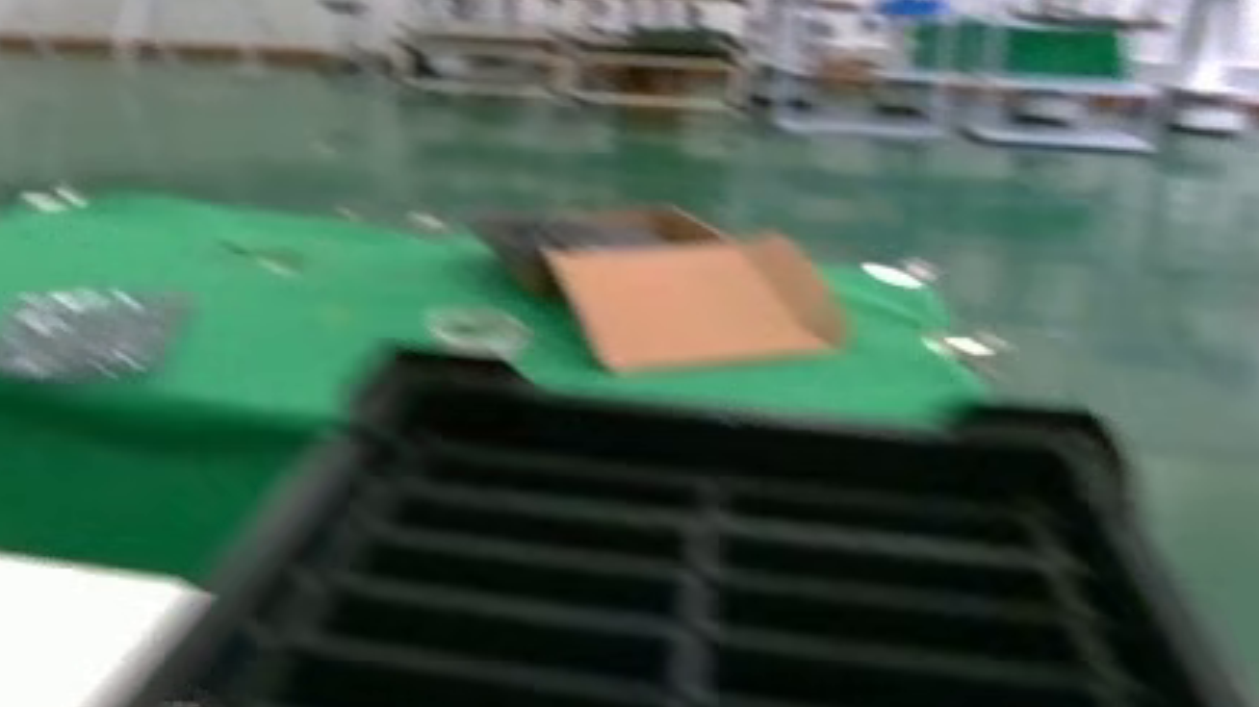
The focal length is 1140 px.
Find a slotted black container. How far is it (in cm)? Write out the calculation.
Location: (555, 665)
Opposite edges: (183, 646), (1202, 646)
Size in pixels = 1202 - 183 = 1019 px
Physical size ≈ 33.3 cm
Depth = focal length · physical size / size in pixels = 1140 · 33.3 / 1019 = 37.3 cm
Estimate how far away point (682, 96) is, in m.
6.53
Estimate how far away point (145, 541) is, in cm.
97.6
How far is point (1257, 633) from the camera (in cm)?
205.0
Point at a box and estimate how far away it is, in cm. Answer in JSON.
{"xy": [680, 301], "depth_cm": 116.0}
